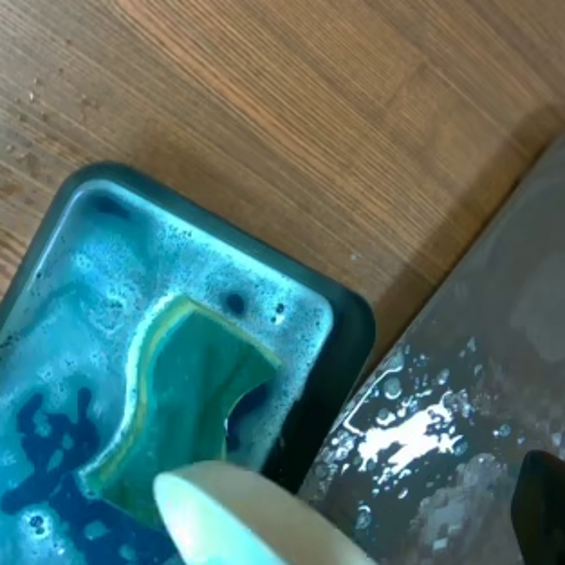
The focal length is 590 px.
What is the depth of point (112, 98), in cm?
30.1
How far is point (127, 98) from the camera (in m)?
0.303
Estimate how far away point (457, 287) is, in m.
0.382
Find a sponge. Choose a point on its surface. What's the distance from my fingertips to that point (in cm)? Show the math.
Where the fingertips would meet: pixel (217, 485), depth ≈ 9.5 cm
Sponge: pixel (204, 363), depth ≈ 33.3 cm
Ahead = object depth - fingertip depth = 33.3 - 9.5 = 23.8 cm
Right of the fingertips ≈ -1.0 cm
Down from the fingertips ≈ 1.5 cm
Distance = √(ahead² + right² + down²) = √(23.8² + (-1.0)² + 1.5²) = 23.9 cm
